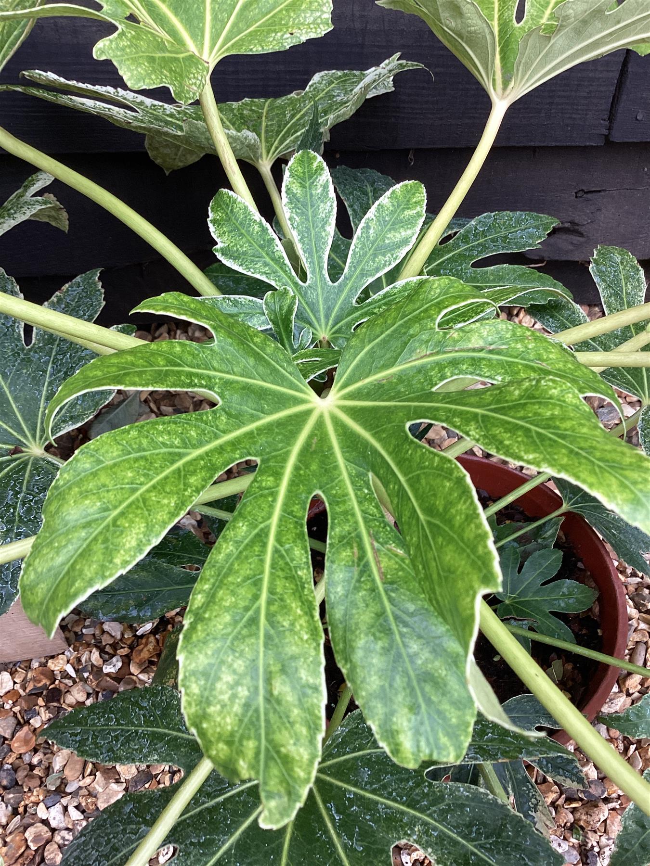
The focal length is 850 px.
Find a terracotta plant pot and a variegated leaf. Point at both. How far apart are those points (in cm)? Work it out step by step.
Terracotta plant pot: pixel (589, 557), depth ≈ 64.0 cm
Variegated leaf: pixel (317, 244), depth ≈ 47.1 cm
Offset in the image plane ≈ 28.3 cm
Depth offset = 64.0 - 47.1 = 16.9 cm
Distance = √(offset in the image plane² + depth offset²) = √(28.3² + 16.9²) = 33.0 cm
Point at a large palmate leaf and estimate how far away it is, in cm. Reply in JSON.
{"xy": [465, 244], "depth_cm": 54.5}
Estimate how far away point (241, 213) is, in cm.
46.1
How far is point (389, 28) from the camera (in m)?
0.643
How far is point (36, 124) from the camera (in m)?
0.671
